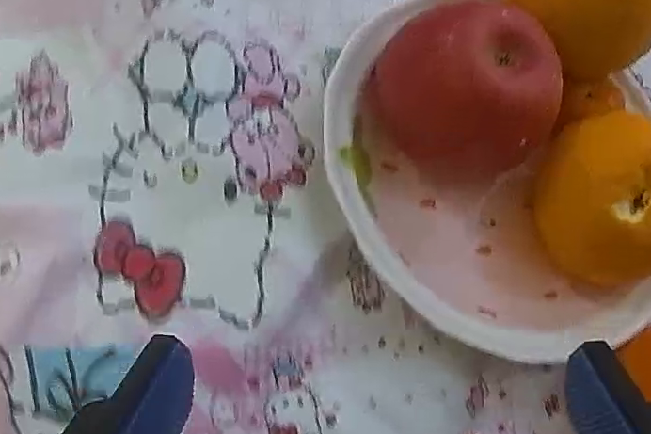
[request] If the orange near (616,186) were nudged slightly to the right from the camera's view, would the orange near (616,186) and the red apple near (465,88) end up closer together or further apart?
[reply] further apart
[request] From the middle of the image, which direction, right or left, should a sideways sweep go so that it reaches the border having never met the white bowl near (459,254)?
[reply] left
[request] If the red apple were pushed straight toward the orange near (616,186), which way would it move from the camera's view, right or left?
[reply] right
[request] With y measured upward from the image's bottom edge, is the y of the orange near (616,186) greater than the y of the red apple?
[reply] no
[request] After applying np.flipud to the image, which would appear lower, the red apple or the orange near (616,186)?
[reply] the red apple
